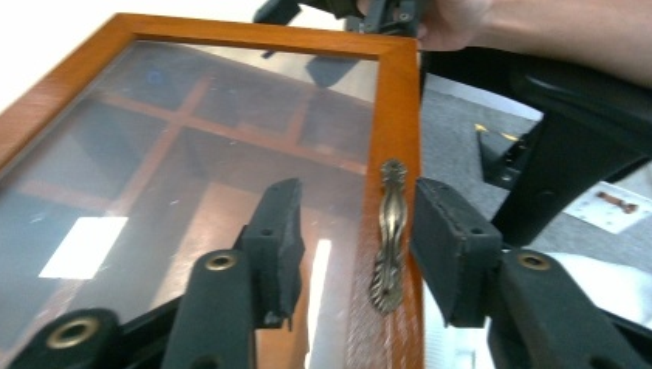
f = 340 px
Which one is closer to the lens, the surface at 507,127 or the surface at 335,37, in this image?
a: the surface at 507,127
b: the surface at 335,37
b
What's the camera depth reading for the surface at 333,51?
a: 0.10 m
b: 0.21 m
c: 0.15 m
b
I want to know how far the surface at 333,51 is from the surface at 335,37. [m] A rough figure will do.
0.01 m.
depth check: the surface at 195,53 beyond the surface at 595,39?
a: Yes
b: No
b
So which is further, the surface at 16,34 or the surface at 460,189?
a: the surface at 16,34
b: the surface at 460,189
b
